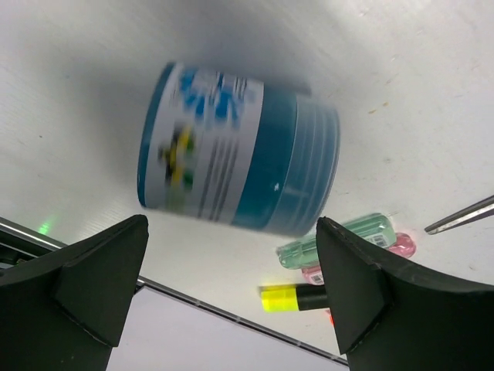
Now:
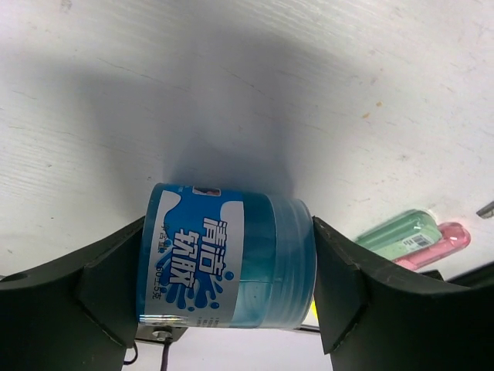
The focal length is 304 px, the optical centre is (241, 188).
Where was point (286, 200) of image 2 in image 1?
moved
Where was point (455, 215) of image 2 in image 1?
[408, 227]
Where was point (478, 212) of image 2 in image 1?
[426, 228]
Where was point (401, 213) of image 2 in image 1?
[368, 215]
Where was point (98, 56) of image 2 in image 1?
out of view
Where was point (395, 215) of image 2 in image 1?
[363, 215]
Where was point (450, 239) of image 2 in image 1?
[400, 247]
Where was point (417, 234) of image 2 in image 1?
[379, 234]
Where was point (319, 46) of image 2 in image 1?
[358, 37]
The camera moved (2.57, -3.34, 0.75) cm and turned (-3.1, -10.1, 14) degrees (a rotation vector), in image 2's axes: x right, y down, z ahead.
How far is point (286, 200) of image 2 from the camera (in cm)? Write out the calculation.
Match in image 1: it moved, so can't triangulate
Depth by eye ≈ 13.8 cm
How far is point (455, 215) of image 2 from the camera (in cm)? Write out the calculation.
Match in image 1: (408, 227)
Lens distortion: small
With the camera's turn undone = (408, 227) rotated by (3.1, 10.1, -14) degrees = (488, 161)
Shift in y = 161 - 215 = -54 px
Pixels from centre = 161 - 188 = -27 px
Depth = (focal length × move down - pixels from centre × move ahead) / shift = (304 × (-3.34) - (-27) × 0.75) / (-54) = (-1015.36 - (-20.25)) / (-54) = -995.11 / (-54) = 18.4 cm
